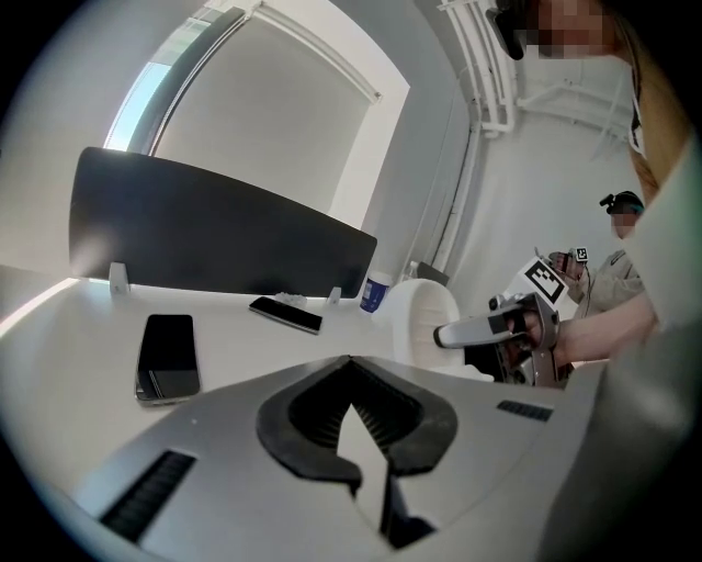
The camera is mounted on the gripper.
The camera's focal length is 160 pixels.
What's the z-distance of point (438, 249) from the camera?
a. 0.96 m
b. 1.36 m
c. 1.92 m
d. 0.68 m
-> b
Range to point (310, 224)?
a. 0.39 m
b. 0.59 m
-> a
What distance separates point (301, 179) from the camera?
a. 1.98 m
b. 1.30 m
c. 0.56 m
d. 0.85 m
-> c
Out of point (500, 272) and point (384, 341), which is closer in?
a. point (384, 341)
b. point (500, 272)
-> a
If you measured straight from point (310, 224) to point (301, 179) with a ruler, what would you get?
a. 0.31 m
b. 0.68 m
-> a
